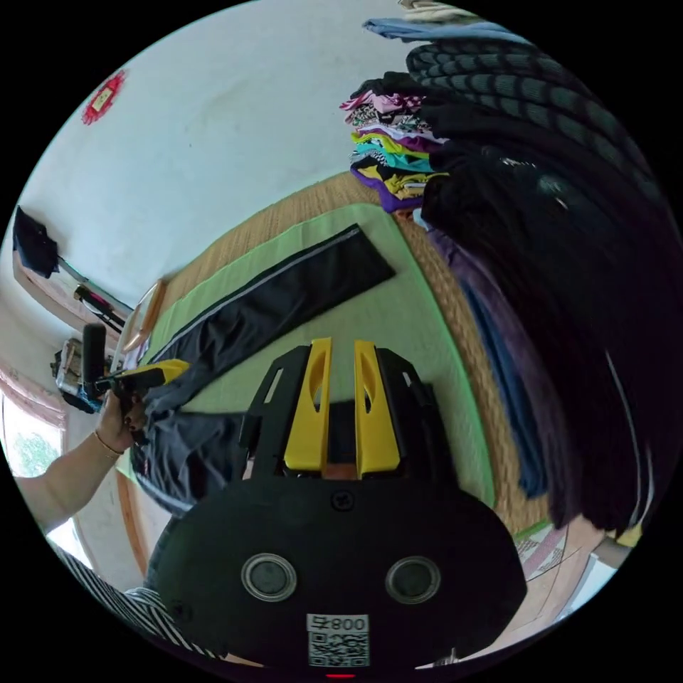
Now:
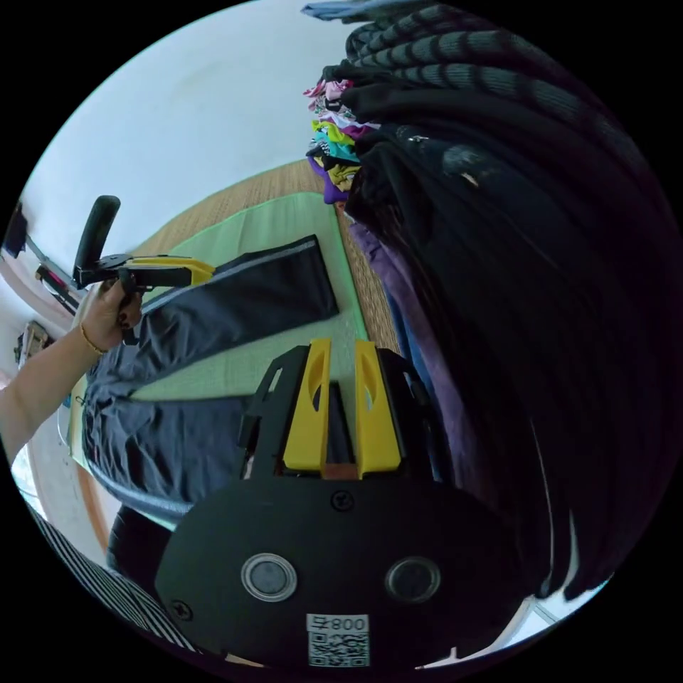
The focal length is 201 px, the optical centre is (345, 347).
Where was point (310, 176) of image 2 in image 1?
[357, 188]
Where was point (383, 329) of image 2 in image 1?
[465, 328]
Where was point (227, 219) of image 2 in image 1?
[282, 233]
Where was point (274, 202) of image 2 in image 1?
[329, 215]
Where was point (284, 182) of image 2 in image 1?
[332, 195]
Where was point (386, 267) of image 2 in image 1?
[467, 270]
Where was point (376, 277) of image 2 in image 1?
[450, 280]
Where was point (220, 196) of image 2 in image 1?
[268, 213]
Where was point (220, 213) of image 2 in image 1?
[272, 229]
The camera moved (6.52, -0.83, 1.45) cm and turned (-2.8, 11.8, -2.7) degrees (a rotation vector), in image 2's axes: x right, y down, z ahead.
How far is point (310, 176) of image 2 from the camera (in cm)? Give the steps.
Match in image 1: (357, 188)
Lens distortion: too large to triangulate
Estimated depth ≈ 46.6 cm
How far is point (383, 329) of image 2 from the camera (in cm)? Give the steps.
Match in image 1: (465, 328)
Lens distortion: too large to triangulate
Estimated depth ≈ 27.3 cm
